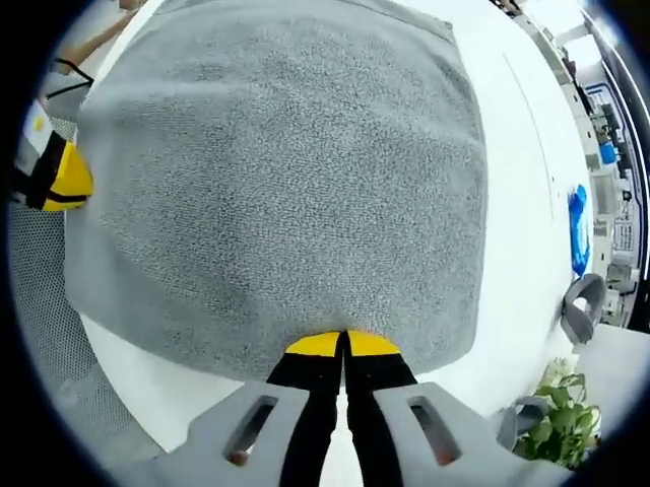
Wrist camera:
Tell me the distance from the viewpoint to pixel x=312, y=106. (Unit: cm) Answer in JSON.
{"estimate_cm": 11}
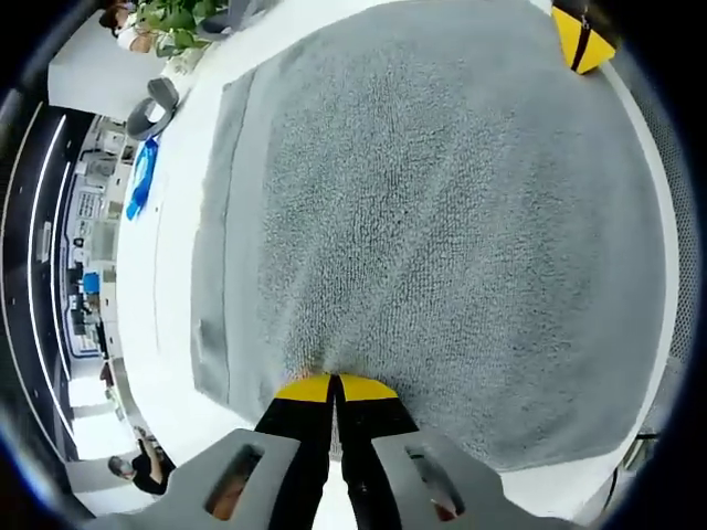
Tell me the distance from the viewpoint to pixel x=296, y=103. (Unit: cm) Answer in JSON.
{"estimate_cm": 14}
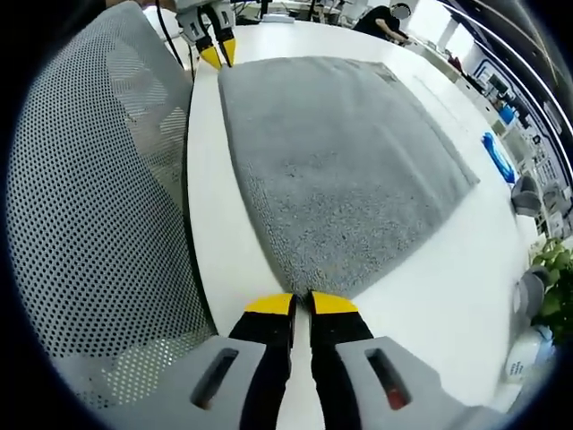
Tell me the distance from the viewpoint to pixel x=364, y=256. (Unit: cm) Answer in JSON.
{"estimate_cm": 14}
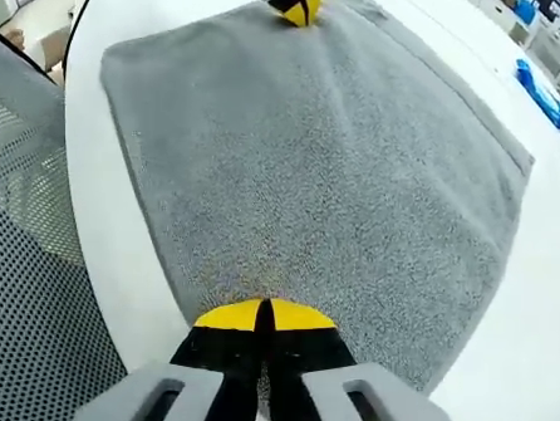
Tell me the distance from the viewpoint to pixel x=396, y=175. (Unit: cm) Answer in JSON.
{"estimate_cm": 17}
